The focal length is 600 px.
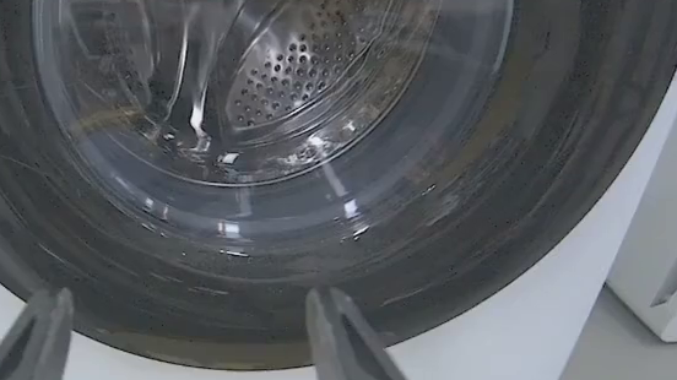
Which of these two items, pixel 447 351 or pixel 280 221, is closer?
pixel 280 221

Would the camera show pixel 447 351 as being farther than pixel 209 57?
Yes

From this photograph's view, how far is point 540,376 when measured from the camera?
62.0 centimetres

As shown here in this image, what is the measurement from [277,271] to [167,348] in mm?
106

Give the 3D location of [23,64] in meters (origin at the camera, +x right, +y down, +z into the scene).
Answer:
(-0.201, -0.084, 0.367)

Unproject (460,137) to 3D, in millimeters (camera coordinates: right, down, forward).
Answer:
(83, -36, 467)

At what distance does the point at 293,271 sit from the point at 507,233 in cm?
15.5

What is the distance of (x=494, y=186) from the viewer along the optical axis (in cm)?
45.5

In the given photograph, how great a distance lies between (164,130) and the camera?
0.446 meters

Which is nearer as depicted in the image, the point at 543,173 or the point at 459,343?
the point at 543,173

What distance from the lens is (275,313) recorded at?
460mm

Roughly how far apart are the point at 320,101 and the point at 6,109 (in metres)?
0.226

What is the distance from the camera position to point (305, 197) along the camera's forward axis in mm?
491

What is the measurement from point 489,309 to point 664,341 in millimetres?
515

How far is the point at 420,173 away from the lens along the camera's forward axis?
481 mm

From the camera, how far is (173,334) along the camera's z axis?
0.441m

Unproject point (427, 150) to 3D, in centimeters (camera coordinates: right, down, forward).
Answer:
(6.3, -2.8, 48.2)

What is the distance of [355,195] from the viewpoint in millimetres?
492

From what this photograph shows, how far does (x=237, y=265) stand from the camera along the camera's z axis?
45.6cm

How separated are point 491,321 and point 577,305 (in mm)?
77

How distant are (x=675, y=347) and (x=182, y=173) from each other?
0.796 m
